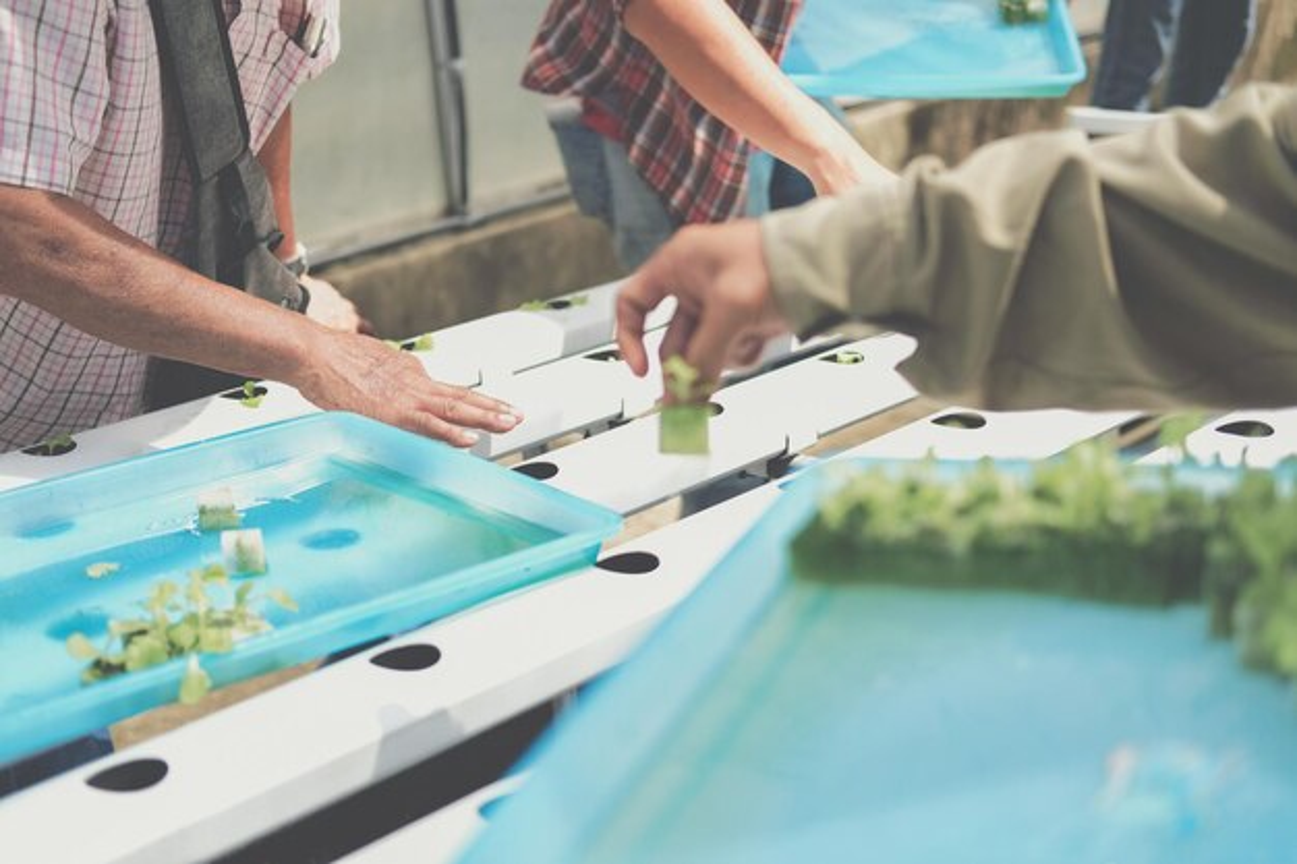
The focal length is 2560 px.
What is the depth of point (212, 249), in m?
2.148
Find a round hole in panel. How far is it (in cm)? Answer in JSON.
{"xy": [129, 775], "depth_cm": 155.7}
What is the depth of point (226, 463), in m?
1.909
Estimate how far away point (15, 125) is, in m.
1.856
